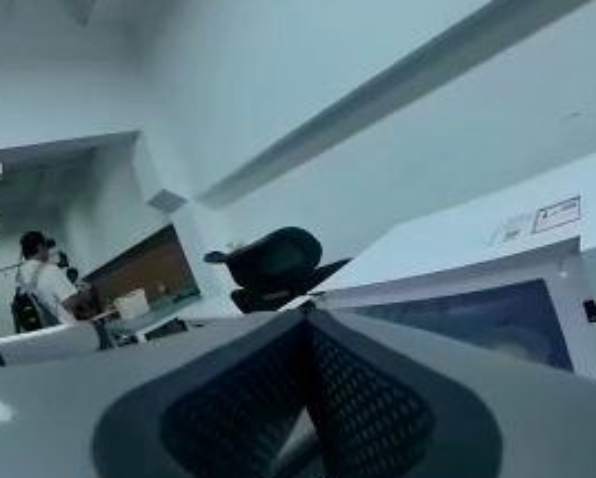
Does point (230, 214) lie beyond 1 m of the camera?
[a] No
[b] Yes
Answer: b
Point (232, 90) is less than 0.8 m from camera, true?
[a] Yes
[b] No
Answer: b
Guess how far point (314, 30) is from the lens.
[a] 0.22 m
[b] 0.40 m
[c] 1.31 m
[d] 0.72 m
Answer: c
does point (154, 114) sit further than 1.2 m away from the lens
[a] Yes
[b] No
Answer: a
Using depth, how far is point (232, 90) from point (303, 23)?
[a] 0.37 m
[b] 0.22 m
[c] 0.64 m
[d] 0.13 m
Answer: c
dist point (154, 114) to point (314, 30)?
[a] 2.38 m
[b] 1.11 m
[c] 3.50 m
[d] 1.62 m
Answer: d
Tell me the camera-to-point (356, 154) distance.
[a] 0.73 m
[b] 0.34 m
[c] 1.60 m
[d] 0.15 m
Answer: c
